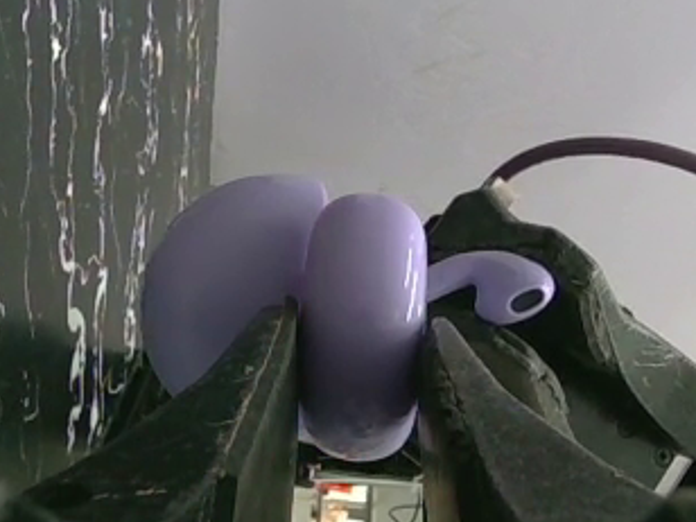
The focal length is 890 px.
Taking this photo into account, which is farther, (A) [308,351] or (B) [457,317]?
(B) [457,317]

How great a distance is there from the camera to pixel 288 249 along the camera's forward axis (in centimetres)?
15.3

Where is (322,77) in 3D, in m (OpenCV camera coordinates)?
(-0.023, -0.165, 0.795)

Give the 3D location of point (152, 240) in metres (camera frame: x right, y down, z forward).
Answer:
(-0.129, -0.014, 0.589)

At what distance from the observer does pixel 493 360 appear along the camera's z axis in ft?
0.556

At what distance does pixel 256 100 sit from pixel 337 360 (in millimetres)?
694

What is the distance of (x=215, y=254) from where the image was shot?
6.07 inches

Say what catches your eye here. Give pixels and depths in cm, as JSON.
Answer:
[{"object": "case", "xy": [351, 315], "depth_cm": 13.6}]

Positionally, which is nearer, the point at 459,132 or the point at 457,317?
the point at 457,317

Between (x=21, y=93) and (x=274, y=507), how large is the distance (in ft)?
0.826

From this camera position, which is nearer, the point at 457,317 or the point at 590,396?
the point at 457,317

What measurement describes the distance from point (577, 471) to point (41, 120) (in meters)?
0.305

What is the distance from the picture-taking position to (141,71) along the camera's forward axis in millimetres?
496

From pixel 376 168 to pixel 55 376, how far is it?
477 mm

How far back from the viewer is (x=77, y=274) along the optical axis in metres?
0.424

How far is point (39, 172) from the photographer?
352 millimetres

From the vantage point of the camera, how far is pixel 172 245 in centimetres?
15.9

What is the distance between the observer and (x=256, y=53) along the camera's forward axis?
2.577ft
